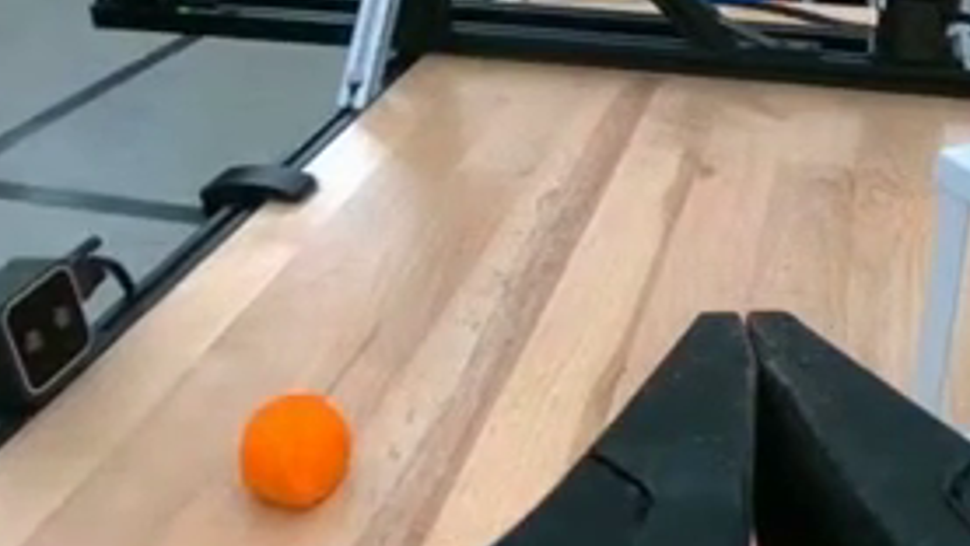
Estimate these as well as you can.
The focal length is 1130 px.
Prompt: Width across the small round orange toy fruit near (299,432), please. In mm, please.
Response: about 39 millimeters

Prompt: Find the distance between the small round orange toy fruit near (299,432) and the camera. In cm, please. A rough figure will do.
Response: about 42 centimeters

